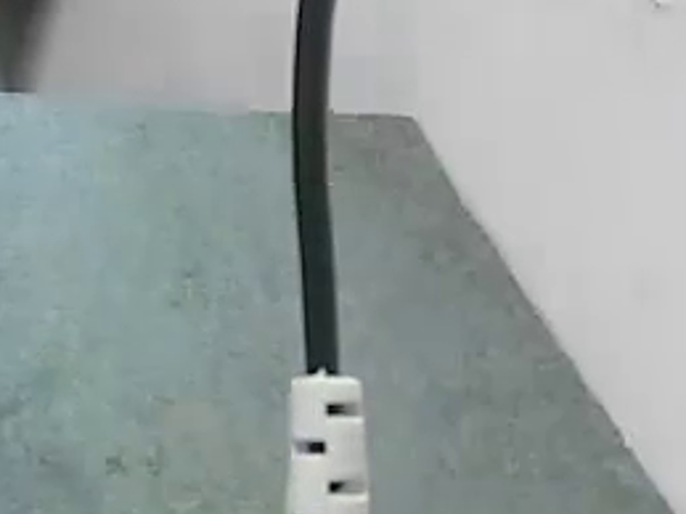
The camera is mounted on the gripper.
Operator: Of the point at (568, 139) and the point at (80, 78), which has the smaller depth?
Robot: the point at (568, 139)
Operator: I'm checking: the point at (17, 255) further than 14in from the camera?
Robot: yes
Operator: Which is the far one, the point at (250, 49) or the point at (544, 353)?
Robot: the point at (250, 49)
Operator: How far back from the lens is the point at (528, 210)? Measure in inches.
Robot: 28.7in
